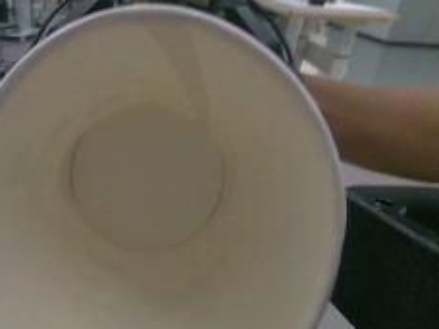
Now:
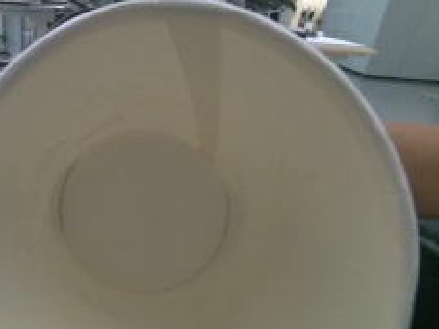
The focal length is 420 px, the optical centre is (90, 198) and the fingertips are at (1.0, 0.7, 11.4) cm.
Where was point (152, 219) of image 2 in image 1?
[158, 182]
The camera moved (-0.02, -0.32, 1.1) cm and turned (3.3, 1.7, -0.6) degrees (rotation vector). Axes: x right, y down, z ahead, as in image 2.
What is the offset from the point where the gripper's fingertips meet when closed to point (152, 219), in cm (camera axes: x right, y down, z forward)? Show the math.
In image 1: (158, 182)
Lens distortion: small
Without the rotation = (158, 182) rotated by (-3.3, -1.7, 0.6) degrees = (145, 207)
Parallax in y = 207 - 219 = -12 px
Pixels from centre = 207 - 198 = 9 px
Depth = (focal length * move down - pixels from centre * move ahead) / parallax = (420 * (-0.32) - 9 * 1.1) / (-12) = (-134.4 - 9.9) / (-12) = -144.3 / (-12) = 12.0 cm
Right of the camera = (x - centre x) * depth / focal length = (152 - 90) * 12.0 / 420 = 1.8 cm
Down from the camera = (y - centre y) * depth / focal length = (219 - 198) * 12.0 / 420 = 0.6 cm
From the fingertips = (right, down, depth) - fingertips = (1.8, 0.6, 12.0) - (1.0, 0.7, 11.4) = (0.8, -0.1, 0.6) cm
Would the fingertips close on that exact spot? maybe
